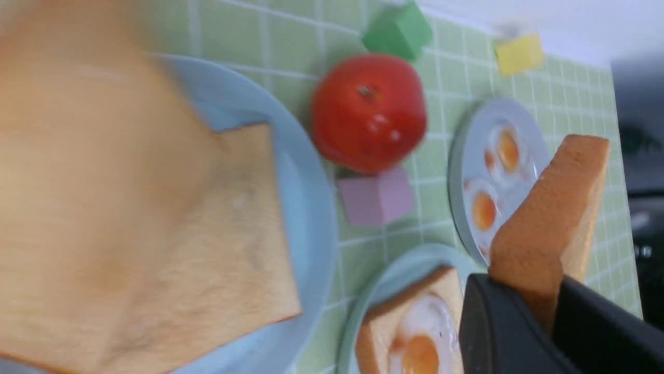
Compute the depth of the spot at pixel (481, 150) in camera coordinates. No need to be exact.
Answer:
46cm
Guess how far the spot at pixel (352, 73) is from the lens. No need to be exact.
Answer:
27cm
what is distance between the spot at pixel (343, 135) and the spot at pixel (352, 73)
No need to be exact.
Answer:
4cm
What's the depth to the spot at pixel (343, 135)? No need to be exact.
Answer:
27cm
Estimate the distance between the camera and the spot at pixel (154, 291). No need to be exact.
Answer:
21cm
